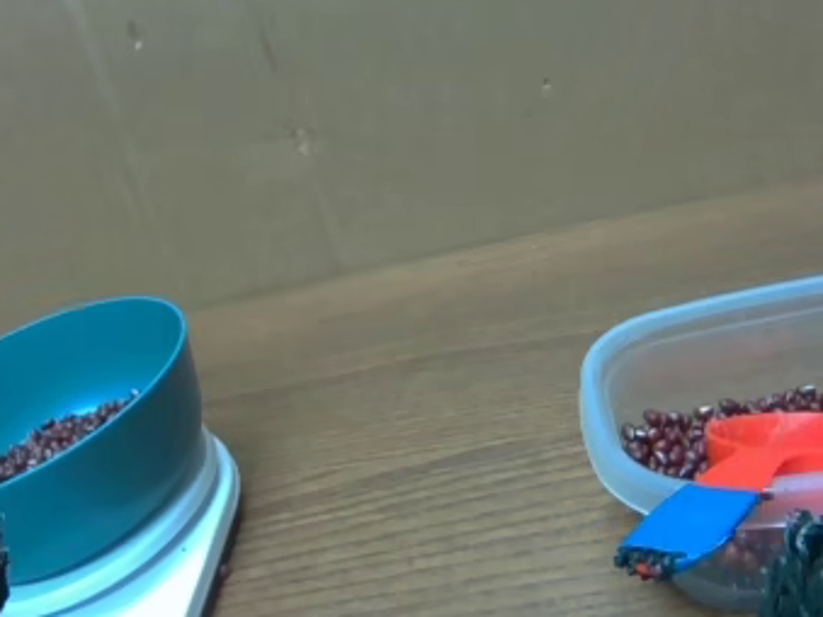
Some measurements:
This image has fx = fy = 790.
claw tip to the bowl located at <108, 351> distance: 38.7 centimetres
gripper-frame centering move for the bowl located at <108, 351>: left 16.2 centimetres; down 15.2 centimetres
